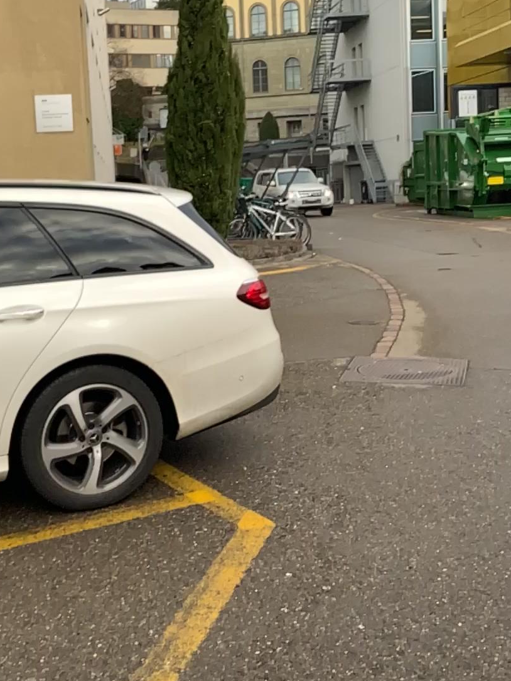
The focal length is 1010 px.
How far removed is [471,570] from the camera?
384 cm

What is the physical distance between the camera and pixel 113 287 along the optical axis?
4.68 meters

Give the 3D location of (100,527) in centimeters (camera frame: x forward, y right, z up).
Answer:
(427, -65, -78)

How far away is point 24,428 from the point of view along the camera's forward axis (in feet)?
14.4

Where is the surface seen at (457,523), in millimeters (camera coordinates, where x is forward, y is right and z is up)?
(4271, 831, -748)

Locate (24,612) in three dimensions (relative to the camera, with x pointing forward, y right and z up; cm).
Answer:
(354, -80, -94)

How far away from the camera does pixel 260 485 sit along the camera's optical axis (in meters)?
4.73

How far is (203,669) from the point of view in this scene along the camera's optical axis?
315 cm

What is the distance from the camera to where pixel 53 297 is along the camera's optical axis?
4.49 m

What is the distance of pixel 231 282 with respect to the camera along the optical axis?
16.1ft

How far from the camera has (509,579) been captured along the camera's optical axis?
376 centimetres

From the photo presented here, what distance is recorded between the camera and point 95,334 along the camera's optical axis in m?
4.40
